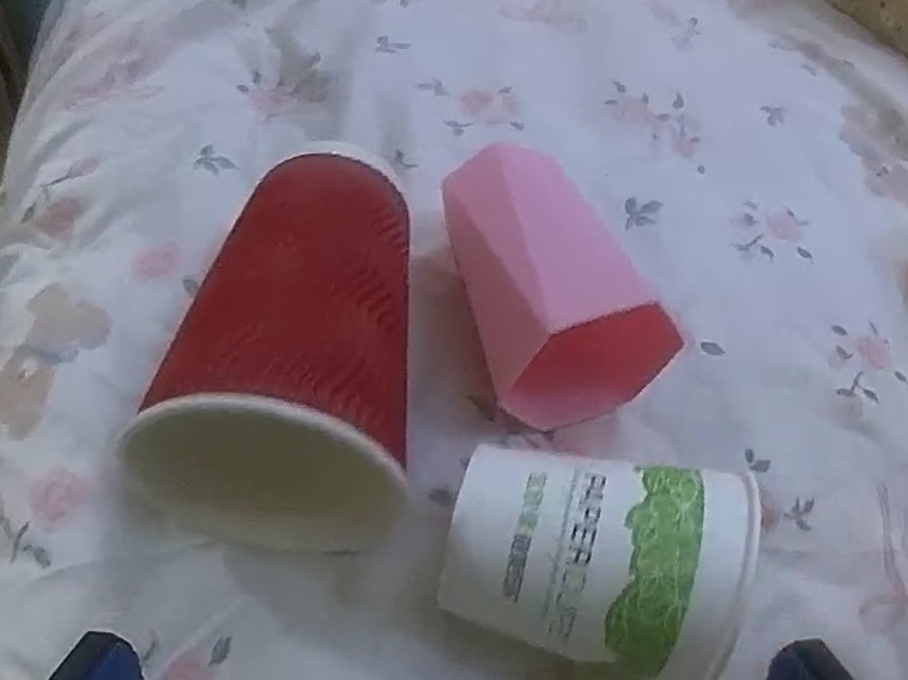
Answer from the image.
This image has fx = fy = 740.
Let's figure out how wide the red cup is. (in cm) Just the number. 6.9
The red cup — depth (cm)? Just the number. 18.0
